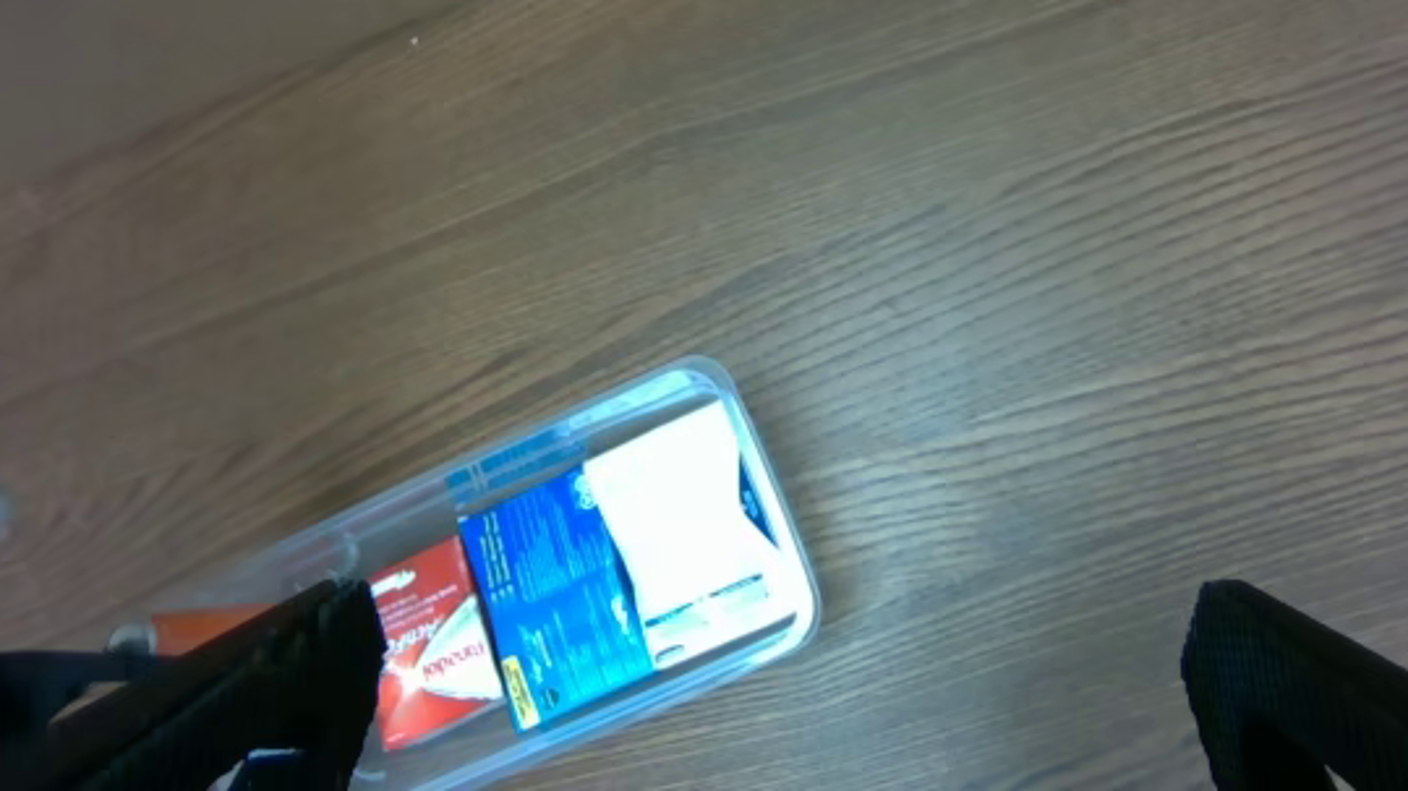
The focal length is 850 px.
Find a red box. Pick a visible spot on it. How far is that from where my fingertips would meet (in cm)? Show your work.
Where the fingertips would meet: at (769, 629), depth ≈ 9.5 cm
Red box: at (440, 687), depth ≈ 43.4 cm
Forward = object depth − fingertip depth = 43.4 − 9.5 = 33.9 cm
Right of the fingertips ≈ -17.0 cm
Down from the fingertips ≈ 15.6 cm
Straight-line distance = √(forward² + right² + down²) = √(33.9² + (-17.0)² + 15.6²) = 41.0 cm
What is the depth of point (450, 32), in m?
0.58
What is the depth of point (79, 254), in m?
0.60
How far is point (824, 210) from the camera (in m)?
0.49
